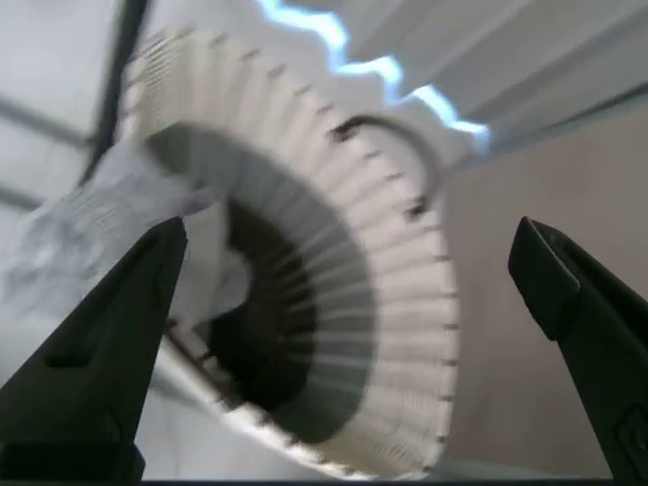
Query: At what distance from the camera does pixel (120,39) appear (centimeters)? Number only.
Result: 40.5
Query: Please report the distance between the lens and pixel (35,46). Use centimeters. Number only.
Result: 76.1
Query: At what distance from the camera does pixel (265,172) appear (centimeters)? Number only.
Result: 62.8
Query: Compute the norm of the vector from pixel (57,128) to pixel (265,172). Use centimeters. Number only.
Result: 41.0
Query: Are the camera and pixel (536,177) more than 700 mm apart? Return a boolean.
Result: True
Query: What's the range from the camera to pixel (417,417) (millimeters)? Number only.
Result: 510
